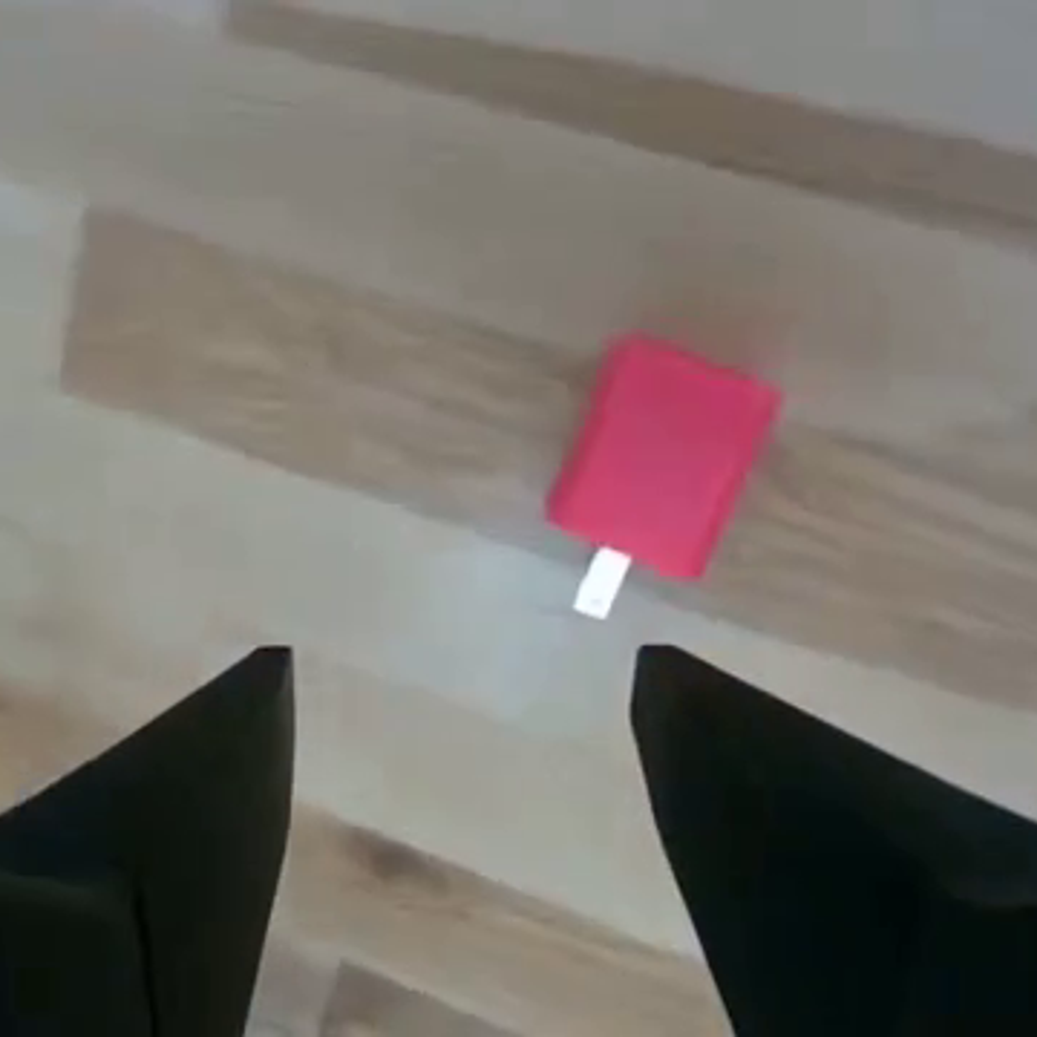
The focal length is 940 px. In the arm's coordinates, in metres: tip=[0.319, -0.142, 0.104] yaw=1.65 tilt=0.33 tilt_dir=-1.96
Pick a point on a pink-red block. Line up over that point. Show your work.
Pink-red block: pixel (663, 456)
Where the gripper would land: (563, 542)
Error right in the picture ≈ 0.018 m
Error up in the picture ≈ 0.018 m
Picture right, in the arm's axes = (cos(yaw), sin(yaw)) = (cos(1.65), sin(1.65)) = (-0.079, 0.997)
Picture up, in the arm's axes = (-sin(yaw), cos(yaw)) = (-0.997, -0.079)
Move = error right · picture right + error up · picture up = 0.018 · (-0.079, 0.997) + 0.018 · (-0.997, -0.079) = (-0.019, 0.017) m
Target = tip + move = (0.319, -0.142) + (-0.019, 0.017) = (0.300, -0.125) m
Distance to move = √((-0.019)² + 0.017²) = 0.025 m
Lined up before the move (within 0.02 m)? 0.025 ≥ 0.02, so no
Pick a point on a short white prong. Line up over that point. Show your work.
Short white prong: pixel (603, 583)
Where the gripper would land: (563, 542)
Error right in the picture ≈ 0.006 m
Error up in the picture ≈ -0.017 m
Picture right, in the arm's axes = (cos(yaw), sin(yaw)) = (cos(1.65), sin(1.65)) = (-0.079, 0.997)
Picture up, in the arm's axes = (-sin(yaw), cos(yaw)) = (-0.997, -0.079)
Move = error right · picture right + error up · picture up = 0.006 · (-0.079, 0.997) + (-0.017) · (-0.997, -0.079) = (0.016, 0.007) m
Target = tip + move = (0.319, -0.142) + (0.016, 0.007) = (0.335, -0.135) m
Distance to move = √(0.016² + 0.007²) = 0.017 m
Lined up before the move (within 0.02 m)? 0.017 < 0.02, so yes
